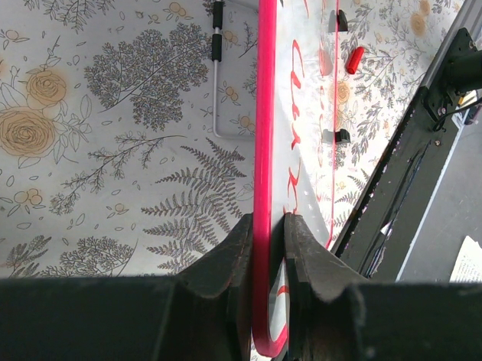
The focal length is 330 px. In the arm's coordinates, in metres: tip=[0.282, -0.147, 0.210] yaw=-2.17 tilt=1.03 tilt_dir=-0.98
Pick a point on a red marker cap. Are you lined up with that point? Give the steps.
Red marker cap: pixel (356, 55)
Going straight down, the gripper lands at: (166, 208)
Offset right in the image ≈ 0.247 m
Offset up in the image ≈ 0.207 m
Image right, in the arm's axes = (cos(yaw), sin(yaw)) = (cos(-2.17), sin(-2.17)) = (-0.564, -0.826)
Image up, in the arm's axes = (-sin(yaw), cos(yaw)) = (0.826, -0.564)
Move = offset right * image right + offset up * image up = 0.247 * (-0.564, -0.826) + 0.207 * (0.826, -0.564) = (0.032, -0.321) m
Goal = tip + move = (0.282, -0.147) + (0.032, -0.321) = (0.314, -0.468) m
Length of the move = sqrt(0.032^2 + (-0.321)^2) = 0.323 m
Lined up (within 0.02 m)? 0.323 >= 0.02, so no
